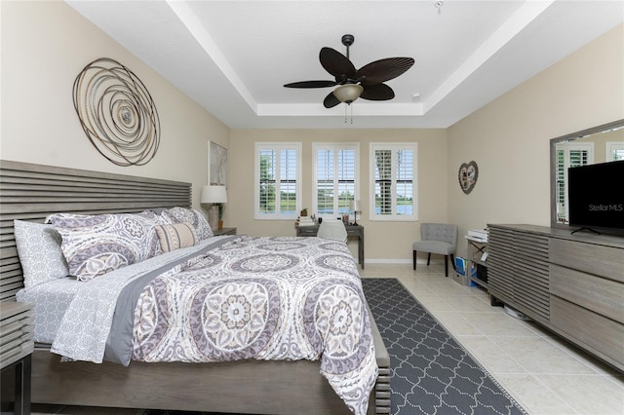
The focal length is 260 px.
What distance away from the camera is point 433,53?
114 inches

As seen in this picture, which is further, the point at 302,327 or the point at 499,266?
the point at 499,266

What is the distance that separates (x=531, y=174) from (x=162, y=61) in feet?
14.1

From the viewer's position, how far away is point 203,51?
8.09 feet

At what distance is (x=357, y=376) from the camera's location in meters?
1.23

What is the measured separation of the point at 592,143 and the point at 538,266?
3.92ft

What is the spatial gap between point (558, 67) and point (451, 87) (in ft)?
3.32

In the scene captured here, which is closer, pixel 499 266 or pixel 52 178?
pixel 52 178

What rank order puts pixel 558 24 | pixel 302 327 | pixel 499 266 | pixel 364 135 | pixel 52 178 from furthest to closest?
1. pixel 364 135
2. pixel 499 266
3. pixel 558 24
4. pixel 52 178
5. pixel 302 327

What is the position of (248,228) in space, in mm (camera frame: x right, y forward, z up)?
(-1308, 5258, -429)

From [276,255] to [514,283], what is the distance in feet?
8.22

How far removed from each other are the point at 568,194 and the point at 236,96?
12.9 feet

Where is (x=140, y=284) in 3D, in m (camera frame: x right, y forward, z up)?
(-0.93, 1.39, -0.42)

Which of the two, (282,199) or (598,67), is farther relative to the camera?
(282,199)

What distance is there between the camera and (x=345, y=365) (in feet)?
4.06

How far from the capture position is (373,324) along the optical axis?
162 cm

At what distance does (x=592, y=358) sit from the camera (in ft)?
6.54

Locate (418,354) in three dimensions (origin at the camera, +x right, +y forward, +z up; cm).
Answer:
(86, 208, -119)

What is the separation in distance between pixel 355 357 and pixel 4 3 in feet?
9.21

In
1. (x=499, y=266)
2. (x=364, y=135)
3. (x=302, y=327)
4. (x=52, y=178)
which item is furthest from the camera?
(x=364, y=135)

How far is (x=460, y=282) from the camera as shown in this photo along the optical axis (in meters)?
3.92

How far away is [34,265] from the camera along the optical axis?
149 centimetres

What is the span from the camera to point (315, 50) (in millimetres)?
2801
